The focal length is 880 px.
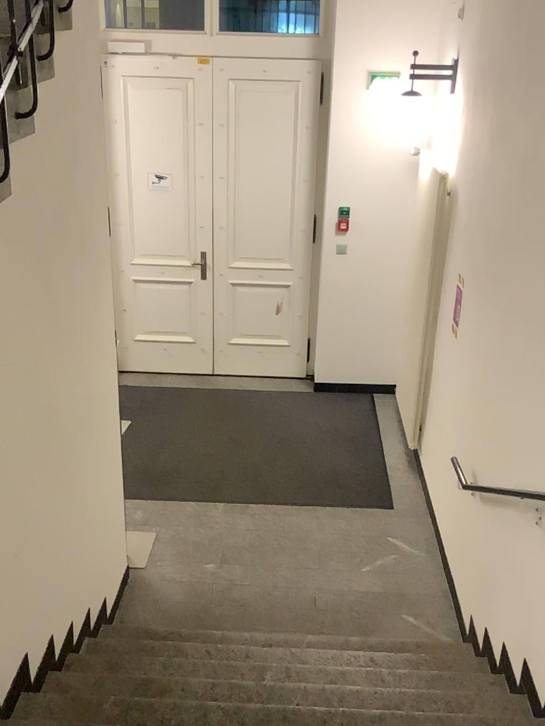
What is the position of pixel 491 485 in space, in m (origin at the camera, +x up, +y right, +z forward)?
(-0.55, 0.99, 3.98)

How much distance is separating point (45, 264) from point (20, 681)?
154cm

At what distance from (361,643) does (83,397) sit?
178cm

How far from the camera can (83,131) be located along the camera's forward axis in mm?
3908

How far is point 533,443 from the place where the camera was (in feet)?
11.3

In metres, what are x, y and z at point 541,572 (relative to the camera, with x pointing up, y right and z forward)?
(-0.78, 1.00, 3.25)

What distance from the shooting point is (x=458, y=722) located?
2981mm

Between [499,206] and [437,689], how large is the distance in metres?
2.25

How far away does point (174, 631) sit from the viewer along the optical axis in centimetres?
434

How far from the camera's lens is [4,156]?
8.69 feet

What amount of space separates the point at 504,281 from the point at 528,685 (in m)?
1.82

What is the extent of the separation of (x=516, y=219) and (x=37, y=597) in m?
2.60

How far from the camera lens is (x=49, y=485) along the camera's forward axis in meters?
3.49

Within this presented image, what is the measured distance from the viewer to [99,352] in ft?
14.3

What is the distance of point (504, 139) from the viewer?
168 inches

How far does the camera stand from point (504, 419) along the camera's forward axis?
3.95 metres

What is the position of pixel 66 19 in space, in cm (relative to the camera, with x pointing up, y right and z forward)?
(133, -80, 352)
